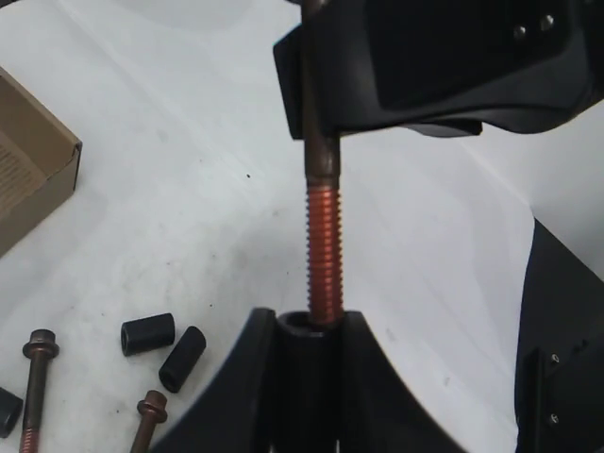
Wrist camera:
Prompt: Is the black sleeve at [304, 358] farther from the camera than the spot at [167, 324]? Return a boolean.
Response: False

